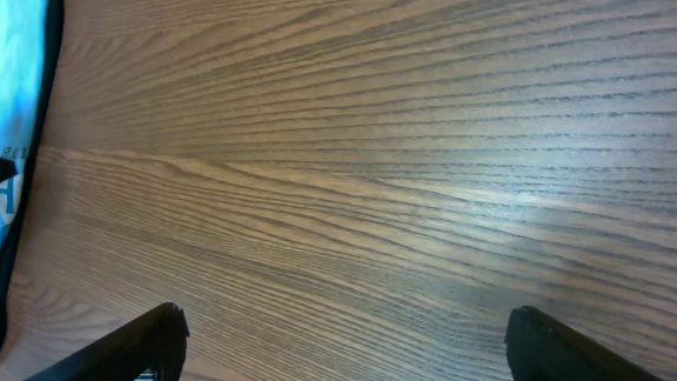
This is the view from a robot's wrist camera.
What distance is there between pixel (308, 1) and pixel (52, 323)? (in centimetres) Round it. Spell it out.

forty-five centimetres

What is the direct line distance between pixel (167, 84) and pixel (140, 138)? (in centimetres) Round it. Spell it out.

six centimetres

Distance between pixel (2, 285) and pixel (275, 45) please
(in centimetres) Round it. Spell it out.

forty-eight centimetres

farther from camera: pixel (308, 1) or pixel (140, 138)?

pixel (140, 138)

Pixel (2, 285) farther than pixel (275, 45) by? (in centimetres) Round it. Spell it out.

nineteen centimetres

What's the range from the camera to pixel (52, 323)? (in centimetres) Round it. Spell it out.

forty-four centimetres

